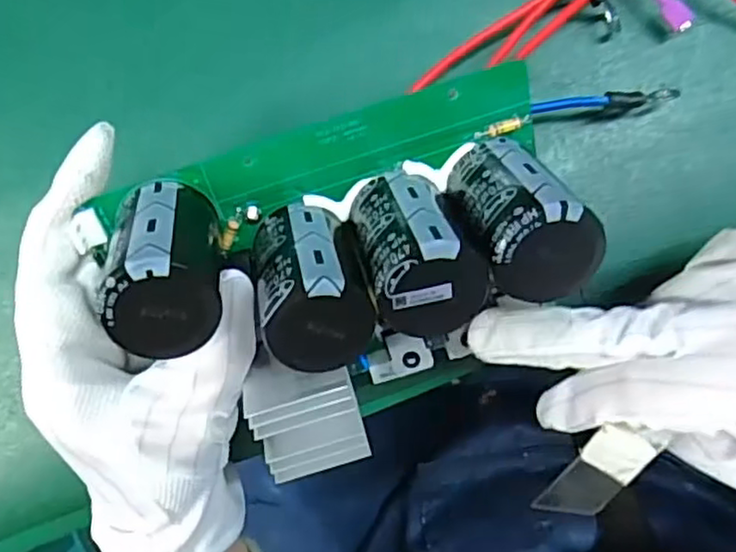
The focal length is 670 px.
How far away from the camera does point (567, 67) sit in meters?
0.280

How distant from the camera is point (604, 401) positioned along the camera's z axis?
0.728 feet

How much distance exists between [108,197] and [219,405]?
0.081 metres

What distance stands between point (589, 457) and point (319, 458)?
0.091m

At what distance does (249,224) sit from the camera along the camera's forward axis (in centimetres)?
23.7

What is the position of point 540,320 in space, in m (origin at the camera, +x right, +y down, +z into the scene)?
(0.061, 0.016, 0.240)

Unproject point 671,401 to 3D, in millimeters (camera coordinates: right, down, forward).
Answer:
(92, 38, 208)

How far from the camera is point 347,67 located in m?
0.285

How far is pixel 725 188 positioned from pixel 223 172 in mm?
200

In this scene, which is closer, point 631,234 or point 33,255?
point 33,255

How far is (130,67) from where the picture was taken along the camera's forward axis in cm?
29.2

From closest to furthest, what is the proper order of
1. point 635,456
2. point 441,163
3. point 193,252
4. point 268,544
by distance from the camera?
point 193,252, point 635,456, point 441,163, point 268,544

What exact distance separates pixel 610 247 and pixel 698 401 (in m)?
0.097

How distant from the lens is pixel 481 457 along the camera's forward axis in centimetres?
40.7

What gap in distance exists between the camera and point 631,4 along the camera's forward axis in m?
0.279

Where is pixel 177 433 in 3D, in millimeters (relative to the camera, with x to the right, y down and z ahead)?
(-66, 55, 231)

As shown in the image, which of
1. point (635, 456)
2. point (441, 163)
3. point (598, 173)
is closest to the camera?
point (635, 456)

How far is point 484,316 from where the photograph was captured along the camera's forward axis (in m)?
0.254

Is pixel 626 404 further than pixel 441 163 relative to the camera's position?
No

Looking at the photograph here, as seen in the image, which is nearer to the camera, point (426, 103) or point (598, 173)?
point (426, 103)

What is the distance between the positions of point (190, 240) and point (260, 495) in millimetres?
268

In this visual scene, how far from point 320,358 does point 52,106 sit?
0.187 metres

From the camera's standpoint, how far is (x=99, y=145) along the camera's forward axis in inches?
8.51
